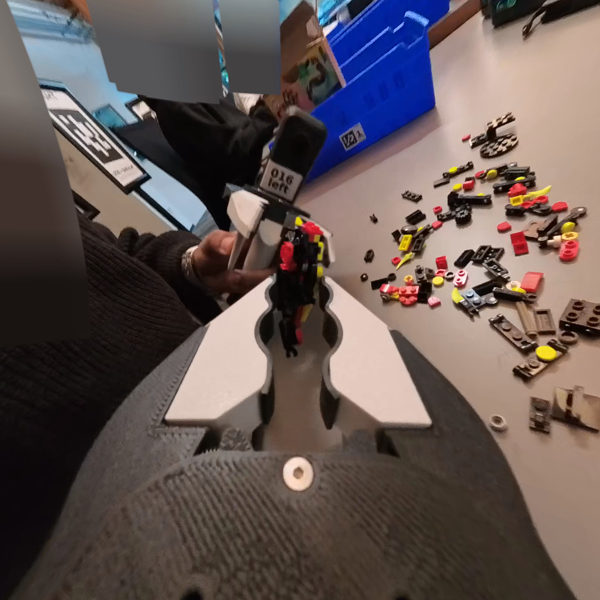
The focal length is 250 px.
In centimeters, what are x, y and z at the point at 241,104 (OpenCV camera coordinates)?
(-20.8, -69.7, 90.0)

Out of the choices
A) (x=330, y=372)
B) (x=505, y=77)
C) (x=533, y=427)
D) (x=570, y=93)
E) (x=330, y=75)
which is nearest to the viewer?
(x=330, y=372)

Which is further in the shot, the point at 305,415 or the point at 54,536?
the point at 305,415

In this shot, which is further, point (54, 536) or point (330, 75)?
point (330, 75)

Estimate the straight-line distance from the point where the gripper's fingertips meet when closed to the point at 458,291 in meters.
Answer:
0.130

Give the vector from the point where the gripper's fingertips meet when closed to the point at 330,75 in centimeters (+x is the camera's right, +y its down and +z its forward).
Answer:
(5.4, -38.9, 30.0)

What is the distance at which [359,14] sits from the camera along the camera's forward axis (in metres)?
0.698

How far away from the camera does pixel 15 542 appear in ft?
0.421

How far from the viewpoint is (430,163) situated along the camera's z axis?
0.322m

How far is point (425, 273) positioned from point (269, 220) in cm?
15.2

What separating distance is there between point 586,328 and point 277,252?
0.220 meters

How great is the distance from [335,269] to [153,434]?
0.265 m

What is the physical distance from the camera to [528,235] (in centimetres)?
18.9

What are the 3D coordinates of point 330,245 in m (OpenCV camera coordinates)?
(0.021, -0.038, 0.175)

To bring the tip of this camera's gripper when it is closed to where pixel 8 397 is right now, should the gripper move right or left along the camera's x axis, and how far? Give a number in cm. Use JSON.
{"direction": "left", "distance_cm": 16.3}

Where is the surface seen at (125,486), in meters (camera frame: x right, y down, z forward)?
(-0.036, 0.038, 0.051)

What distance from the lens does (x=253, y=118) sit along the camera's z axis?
854mm

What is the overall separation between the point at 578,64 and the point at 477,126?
3.91 inches

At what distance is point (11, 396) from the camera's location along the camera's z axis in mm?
142

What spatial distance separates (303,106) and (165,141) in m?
0.707

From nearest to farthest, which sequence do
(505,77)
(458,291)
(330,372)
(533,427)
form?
(330,372) → (533,427) → (458,291) → (505,77)

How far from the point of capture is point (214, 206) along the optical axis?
0.987m

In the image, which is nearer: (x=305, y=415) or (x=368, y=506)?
(x=368, y=506)

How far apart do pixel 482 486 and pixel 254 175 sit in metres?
1.003

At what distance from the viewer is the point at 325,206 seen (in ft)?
1.380

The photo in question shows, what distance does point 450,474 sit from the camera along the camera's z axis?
5.4 centimetres

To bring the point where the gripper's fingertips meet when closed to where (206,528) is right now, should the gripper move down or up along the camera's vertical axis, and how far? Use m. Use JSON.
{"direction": "down", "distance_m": 0.053}
